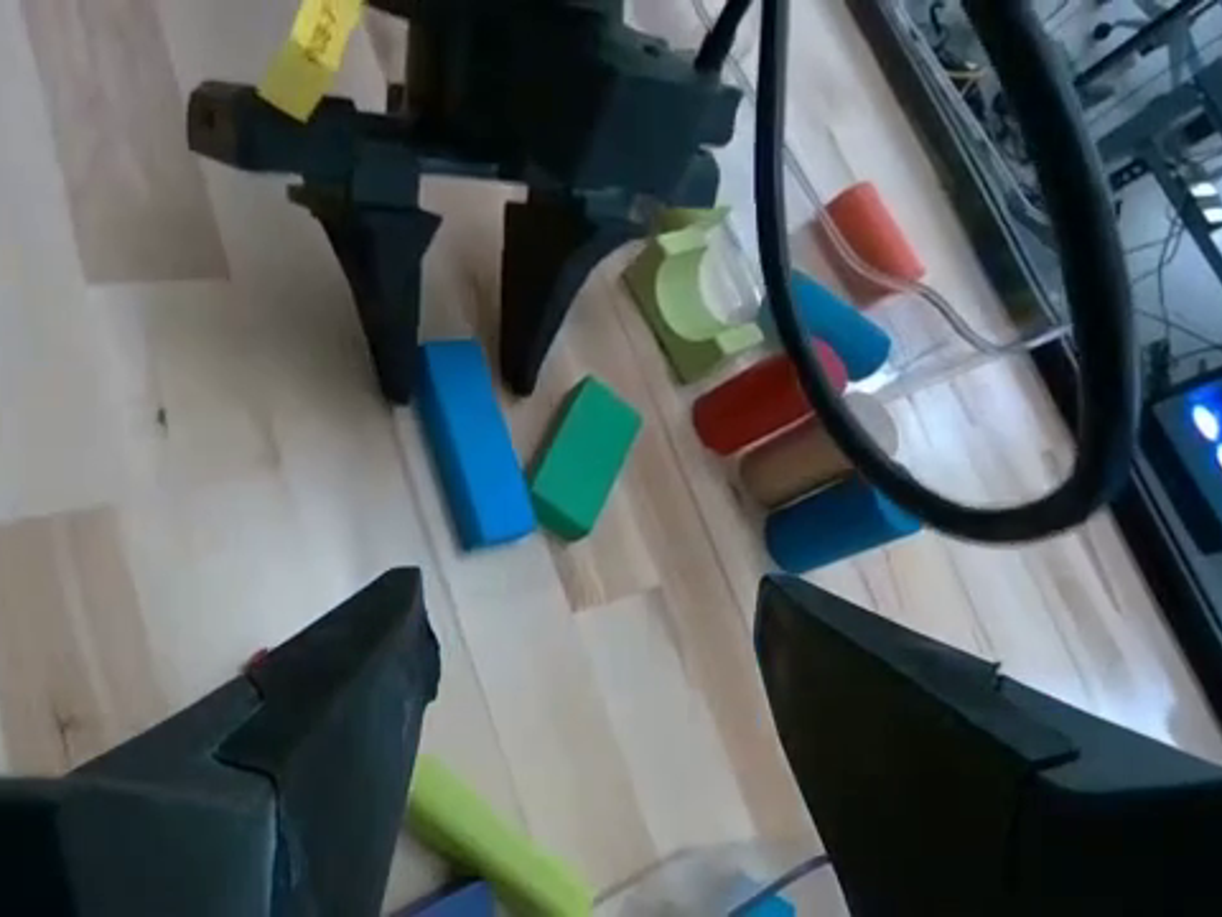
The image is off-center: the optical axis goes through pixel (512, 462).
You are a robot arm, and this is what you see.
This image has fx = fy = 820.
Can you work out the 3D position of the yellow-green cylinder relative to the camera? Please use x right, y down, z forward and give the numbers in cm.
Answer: (-1.0, 10.4, 23.3)
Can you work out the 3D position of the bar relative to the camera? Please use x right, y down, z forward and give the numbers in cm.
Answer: (-1.7, -0.3, 28.8)
